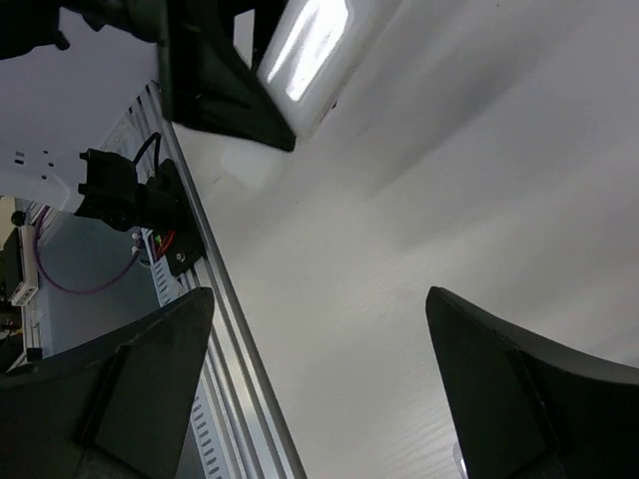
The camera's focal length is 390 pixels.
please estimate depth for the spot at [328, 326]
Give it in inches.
The depth is 16.3 in.

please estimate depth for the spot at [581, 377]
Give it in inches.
The depth is 2.5 in.

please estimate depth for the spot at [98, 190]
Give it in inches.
The depth is 18.7 in.

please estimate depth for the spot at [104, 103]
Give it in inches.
The depth is 29.4 in.

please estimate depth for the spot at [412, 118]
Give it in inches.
The depth is 15.9 in.

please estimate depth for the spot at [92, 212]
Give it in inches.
The depth is 19.3 in.

